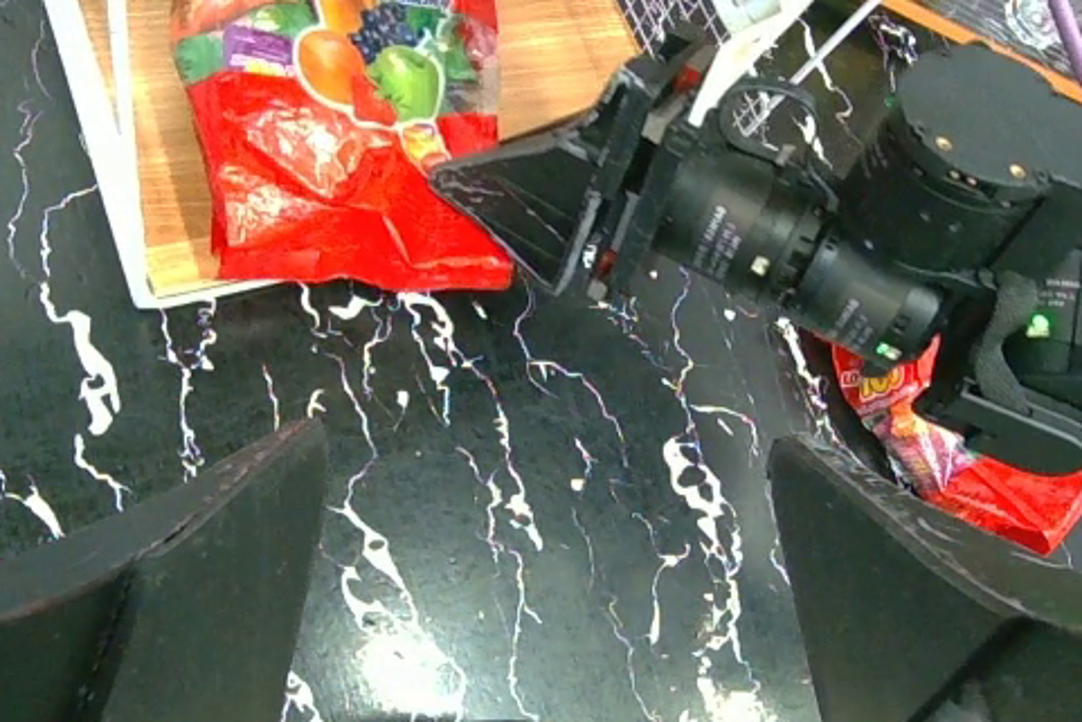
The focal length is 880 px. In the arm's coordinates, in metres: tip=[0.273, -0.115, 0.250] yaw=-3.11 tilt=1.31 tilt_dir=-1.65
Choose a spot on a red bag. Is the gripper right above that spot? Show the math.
Red bag: pixel (334, 25)
Spot straight below the gripper: (338, 603)
Gap right in the picture ≈ -0.038 m
Gap up in the picture ≈ 0.222 m
Picture right, in the arm's axes = (cos(yaw), sin(yaw)) = (cos(-3.11), sin(-3.11)) = (-1.000, -0.032)
Picture up, in the arm's axes = (-sin(yaw), cos(yaw)) = (0.032, -1.000)
Move = gap right * picture right + gap up * picture up = -0.038 * (-1.000, -0.032) + 0.222 * (0.032, -1.000) = (0.045, -0.221) m
New position = tip + move = (0.273, -0.115) + (0.045, -0.221) = (0.318, -0.336) m
Length of the move = sqrt(0.045^2 + (-0.221)^2) = 0.226 m
Lined up (within 0.02 m)? 0.226 >= 0.02, so no
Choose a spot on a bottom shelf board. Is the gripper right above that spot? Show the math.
Bottom shelf board: pixel (565, 37)
Spot straight below the gripper: (338, 603)
Gap right in the picture ≈ 0.088 m
Gap up in the picture ≈ 0.308 m
Picture right, in the arm's axes = (cos(yaw), sin(yaw)) = (cos(-3.11), sin(-3.11)) = (-1.000, -0.032)
Picture up, in the arm's axes = (-sin(yaw), cos(yaw)) = (0.032, -1.000)
Move = gap right * picture right + gap up * picture up = 0.088 * (-1.000, -0.032) + 0.308 * (0.032, -1.000) = (-0.078, -0.311) m
New position = tip + move = (0.273, -0.115) + (-0.078, -0.311) = (0.195, -0.426) m
Length of the move = sqrt((-0.078)^2 + (-0.311)^2) = 0.321 m
Lined up (within 0.02 m)? 0.321 >= 0.02, so no
